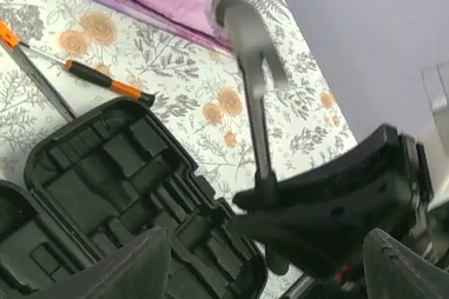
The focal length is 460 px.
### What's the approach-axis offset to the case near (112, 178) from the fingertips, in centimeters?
19.6 cm

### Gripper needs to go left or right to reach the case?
Left

